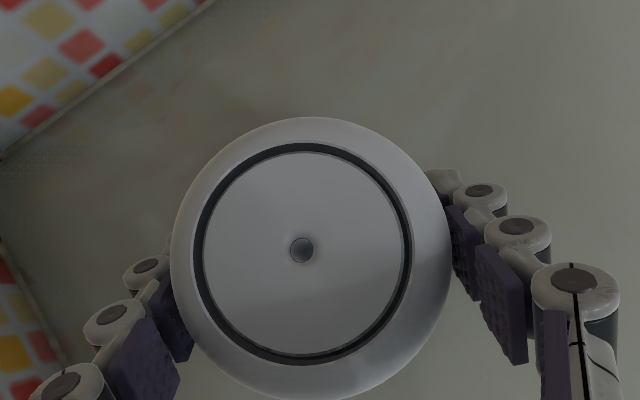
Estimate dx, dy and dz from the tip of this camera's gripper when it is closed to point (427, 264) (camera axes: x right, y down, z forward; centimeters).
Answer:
(2.7, 0.1, -4.5)

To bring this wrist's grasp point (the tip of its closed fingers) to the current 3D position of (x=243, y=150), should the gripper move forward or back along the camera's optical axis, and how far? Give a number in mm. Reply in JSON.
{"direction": "back", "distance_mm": 35}

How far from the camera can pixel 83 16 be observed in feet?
0.736

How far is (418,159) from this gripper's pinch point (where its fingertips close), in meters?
0.110

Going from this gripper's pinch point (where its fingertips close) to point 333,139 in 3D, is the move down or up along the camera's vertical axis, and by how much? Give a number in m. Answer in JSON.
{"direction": "up", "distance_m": 0.030}

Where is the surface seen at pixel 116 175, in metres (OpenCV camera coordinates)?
(-0.119, -0.014, 0.256)

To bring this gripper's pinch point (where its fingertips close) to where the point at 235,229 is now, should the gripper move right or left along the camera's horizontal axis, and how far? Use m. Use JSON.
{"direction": "left", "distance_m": 0.020}

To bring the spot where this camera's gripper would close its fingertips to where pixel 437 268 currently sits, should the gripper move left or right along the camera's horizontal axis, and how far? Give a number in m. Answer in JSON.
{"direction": "right", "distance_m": 0.029}

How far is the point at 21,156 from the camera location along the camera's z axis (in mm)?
266

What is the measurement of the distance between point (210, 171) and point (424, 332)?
2.66 inches

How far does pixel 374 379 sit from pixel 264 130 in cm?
6.8

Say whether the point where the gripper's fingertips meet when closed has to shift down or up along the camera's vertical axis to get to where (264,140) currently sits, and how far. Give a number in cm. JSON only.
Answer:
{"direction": "up", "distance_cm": 3.0}

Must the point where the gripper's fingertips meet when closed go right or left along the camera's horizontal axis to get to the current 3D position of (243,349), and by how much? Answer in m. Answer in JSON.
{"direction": "left", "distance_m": 0.017}

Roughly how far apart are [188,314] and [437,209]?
0.068 meters

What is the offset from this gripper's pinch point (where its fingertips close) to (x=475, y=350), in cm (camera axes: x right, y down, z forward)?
(7.8, 6.0, 6.8)

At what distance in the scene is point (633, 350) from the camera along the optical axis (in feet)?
0.684

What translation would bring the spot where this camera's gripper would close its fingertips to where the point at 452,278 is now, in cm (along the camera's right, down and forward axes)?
(6.9, 2.5, 7.5)

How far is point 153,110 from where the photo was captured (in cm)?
26.1

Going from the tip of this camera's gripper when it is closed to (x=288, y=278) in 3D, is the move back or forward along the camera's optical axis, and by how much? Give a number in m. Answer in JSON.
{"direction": "back", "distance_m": 0.042}

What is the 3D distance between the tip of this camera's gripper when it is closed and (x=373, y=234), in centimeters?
4.5
